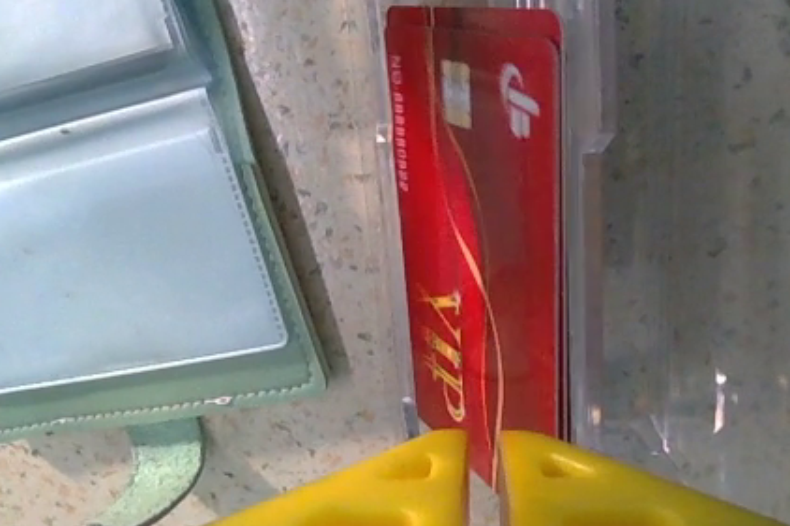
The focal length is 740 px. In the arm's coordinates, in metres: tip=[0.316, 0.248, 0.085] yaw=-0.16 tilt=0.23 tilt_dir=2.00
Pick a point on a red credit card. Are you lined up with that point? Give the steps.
Red credit card: at (476, 73)
Spot straight below the gripper: (505, 358)
Gap right in the image ≈ -0.005 m
Gap up in the image ≈ 0.046 m
Image right, in the arm's axes = (cos(yaw), sin(yaw)) = (cos(-0.16), sin(-0.16)) = (0.987, -0.159)
Image up, in the arm's axes = (-sin(yaw), cos(yaw)) = (0.159, 0.987)
Move = gap right × image right + gap up × image up = -0.005 × (0.987, -0.159) + 0.046 × (0.159, 0.987) = (0.002, 0.046) m
New position = tip + move = (0.316, 0.248) + (0.002, 0.046) = (0.318, 0.294) m
Distance to move = √(0.002² + 0.046²) = 0.046 m
Lined up (within 0.02 m)? 0.046 ≥ 0.02, so no
